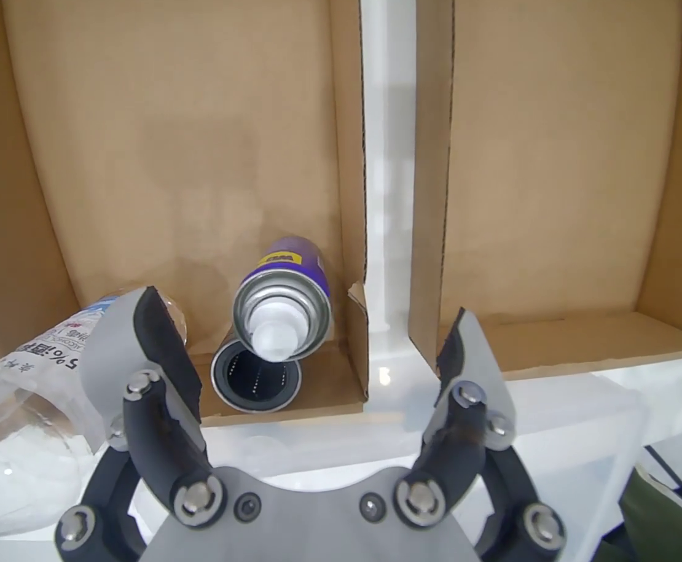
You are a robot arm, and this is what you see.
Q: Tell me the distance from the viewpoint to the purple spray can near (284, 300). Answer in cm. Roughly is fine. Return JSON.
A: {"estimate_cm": 11}
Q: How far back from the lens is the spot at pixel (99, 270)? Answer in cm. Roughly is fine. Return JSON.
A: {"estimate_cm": 20}
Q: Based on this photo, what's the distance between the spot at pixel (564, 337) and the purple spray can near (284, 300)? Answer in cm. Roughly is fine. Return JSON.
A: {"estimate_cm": 22}
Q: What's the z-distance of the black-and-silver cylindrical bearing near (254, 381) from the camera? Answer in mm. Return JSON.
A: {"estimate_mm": 166}
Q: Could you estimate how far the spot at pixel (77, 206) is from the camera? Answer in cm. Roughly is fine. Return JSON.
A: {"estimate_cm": 18}
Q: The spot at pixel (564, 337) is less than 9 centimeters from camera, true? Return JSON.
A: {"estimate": false}
